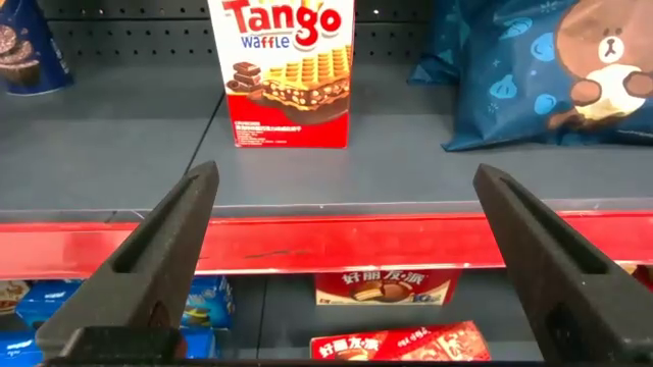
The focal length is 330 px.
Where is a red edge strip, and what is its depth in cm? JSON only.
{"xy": [424, 241], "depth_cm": 22.9}
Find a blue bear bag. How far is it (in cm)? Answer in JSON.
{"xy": [556, 60], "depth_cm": 23.7}
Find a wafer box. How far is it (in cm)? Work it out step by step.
Location: (452, 342)
Edge pixels: (310, 348), (483, 340)
Apparent span = √((483 - 310)² + (348 - 340)²) = 173 px
Actual span ≈ 24.3 cm
Depth = focal length · actual span / apparent span = 330 · 24.3 / 173 = 46.4 cm
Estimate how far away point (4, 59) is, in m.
0.352
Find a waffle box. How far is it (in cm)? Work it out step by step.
Location: (284, 39)
Edge pixels: (221, 73), (350, 73)
Apparent span = 350 - 221 = 129 px
Actual span ≈ 9.6 cm
Depth = focal length · actual span / apparent span = 330 · 9.6 / 129 = 24.6 cm
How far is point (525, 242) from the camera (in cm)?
9.1
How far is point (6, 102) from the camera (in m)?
0.368
